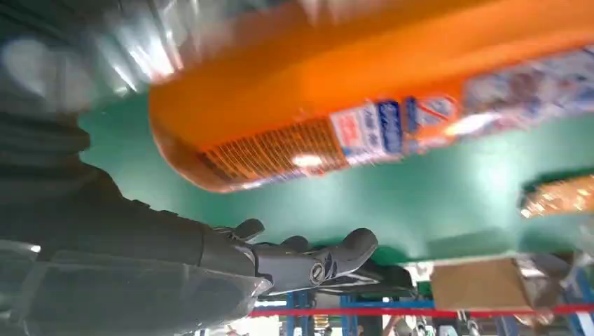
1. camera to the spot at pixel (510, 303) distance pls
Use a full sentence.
The distance from the camera to the spot at pixel (510, 303) is 78.4 cm.
